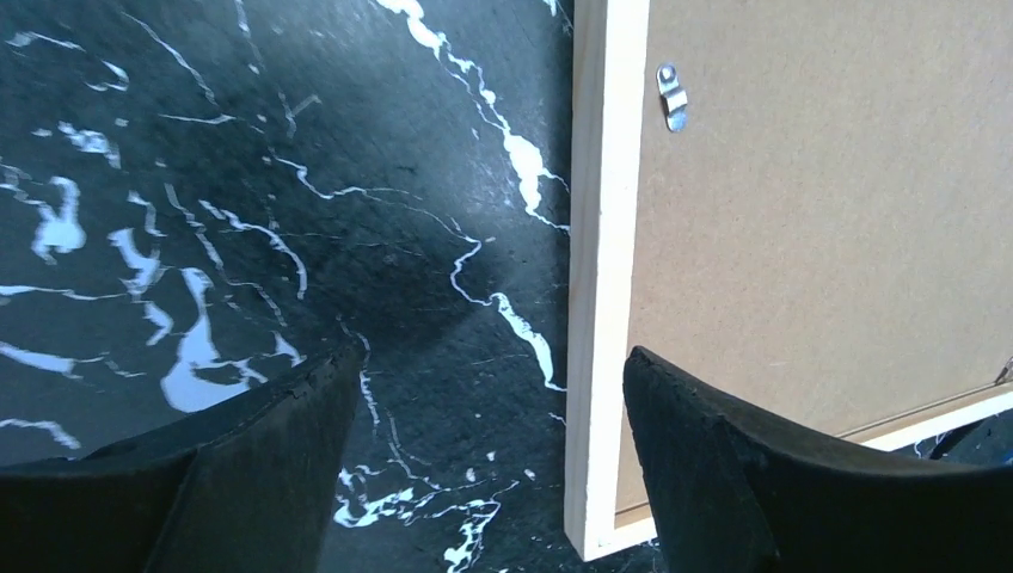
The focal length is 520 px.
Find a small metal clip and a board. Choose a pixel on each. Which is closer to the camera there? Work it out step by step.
Small metal clip: pixel (673, 94), depth ≈ 17.5 cm
Board: pixel (792, 251), depth ≈ 22.1 cm
Depths: 17.5 < 22.1
Answer: small metal clip
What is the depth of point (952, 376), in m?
0.31
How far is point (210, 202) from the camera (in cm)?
14.8
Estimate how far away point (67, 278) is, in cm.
14.3
